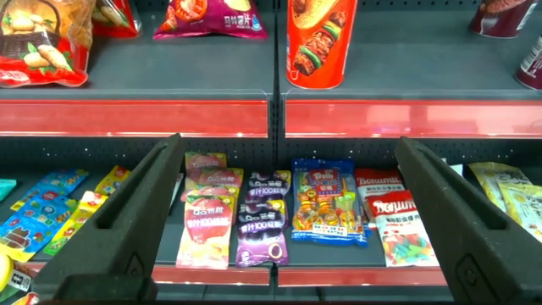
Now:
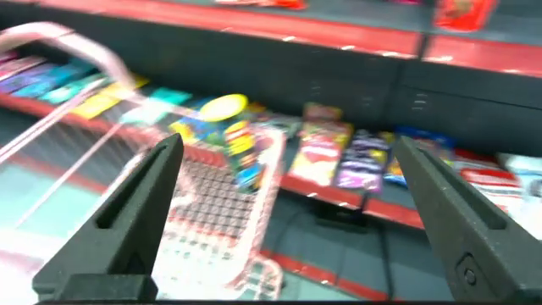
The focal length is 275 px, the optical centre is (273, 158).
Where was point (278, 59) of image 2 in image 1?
hidden
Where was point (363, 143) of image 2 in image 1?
[259, 193]
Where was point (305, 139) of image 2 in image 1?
[188, 208]
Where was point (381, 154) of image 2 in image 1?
[281, 204]
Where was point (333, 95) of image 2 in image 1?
[210, 140]
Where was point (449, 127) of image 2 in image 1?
[345, 148]
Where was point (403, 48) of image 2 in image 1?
[245, 129]
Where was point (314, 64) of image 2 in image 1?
hidden
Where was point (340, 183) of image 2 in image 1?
[240, 260]
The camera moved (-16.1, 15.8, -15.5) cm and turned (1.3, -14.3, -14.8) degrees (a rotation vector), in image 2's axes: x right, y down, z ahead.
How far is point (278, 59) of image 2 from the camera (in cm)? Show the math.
In image 1: hidden, so can't triangulate
Depth ≈ 86.2 cm
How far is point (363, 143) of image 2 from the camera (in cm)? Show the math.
In image 1: (259, 193)
Lens distortion: small
With the camera's turn undone = (259, 193) rotated by (-1.3, 14.3, 14.8) degrees = (318, 204)
Parallax in y = 204 - 143 = 61 px
Pixels from centre = 204 - 158 = 46 px
Depth = (focal length · move down - pixels from centre · move ahead) / parallax = (275 · 15.8 - 46 · (-15.5)) / 61 = (4345 - (-713)) / 61 = 5058 / 61 = 82.9 cm
